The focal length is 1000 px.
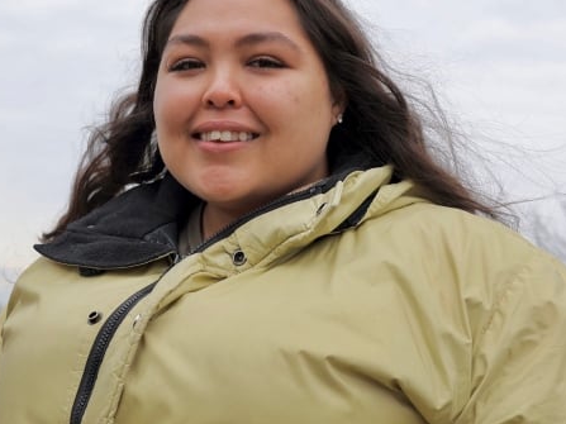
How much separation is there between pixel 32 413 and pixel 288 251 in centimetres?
62

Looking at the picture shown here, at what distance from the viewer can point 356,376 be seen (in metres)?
1.75

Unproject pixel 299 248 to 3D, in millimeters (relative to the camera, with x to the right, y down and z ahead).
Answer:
(32, 71, 1961)

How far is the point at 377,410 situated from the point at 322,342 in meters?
0.15

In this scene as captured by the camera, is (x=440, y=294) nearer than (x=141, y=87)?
Yes

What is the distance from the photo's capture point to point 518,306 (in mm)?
1803

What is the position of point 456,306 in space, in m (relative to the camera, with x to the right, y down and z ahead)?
(0.31, 0.17, 1.82)

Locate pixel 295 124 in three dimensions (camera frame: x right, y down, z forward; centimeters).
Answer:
(3, -18, 211)

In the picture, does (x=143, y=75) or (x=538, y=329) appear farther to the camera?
(x=143, y=75)

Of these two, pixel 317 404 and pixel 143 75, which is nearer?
pixel 317 404

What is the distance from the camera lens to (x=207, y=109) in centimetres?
210

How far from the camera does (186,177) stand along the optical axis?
217cm

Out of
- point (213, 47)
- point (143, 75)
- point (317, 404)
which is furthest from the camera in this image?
point (143, 75)

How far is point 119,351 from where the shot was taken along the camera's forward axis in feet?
6.17

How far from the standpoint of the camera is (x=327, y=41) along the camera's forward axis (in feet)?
7.22

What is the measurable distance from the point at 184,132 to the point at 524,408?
0.91 m

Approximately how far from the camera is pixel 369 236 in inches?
76.9

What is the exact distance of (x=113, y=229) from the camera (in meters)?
2.28

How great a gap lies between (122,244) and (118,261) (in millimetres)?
48

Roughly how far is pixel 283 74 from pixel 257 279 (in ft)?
1.50

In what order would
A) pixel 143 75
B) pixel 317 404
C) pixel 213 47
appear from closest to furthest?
pixel 317 404, pixel 213 47, pixel 143 75

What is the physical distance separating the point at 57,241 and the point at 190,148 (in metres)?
0.42

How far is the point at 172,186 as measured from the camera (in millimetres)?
2453
